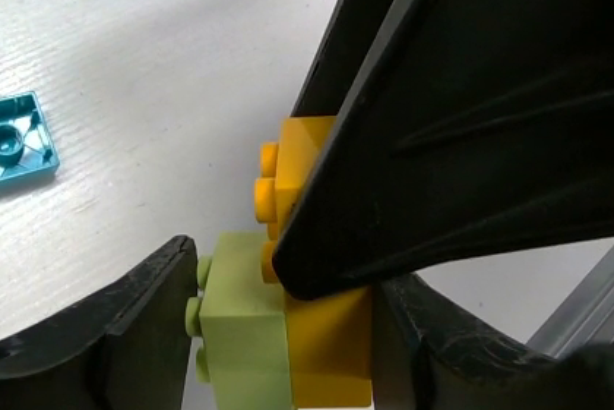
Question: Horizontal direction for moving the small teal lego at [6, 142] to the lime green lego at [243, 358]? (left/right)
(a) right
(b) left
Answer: (a) right

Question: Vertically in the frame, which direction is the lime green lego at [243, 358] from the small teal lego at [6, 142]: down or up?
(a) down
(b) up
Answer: (a) down

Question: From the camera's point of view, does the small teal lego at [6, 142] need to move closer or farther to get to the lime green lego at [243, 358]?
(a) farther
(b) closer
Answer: (b) closer

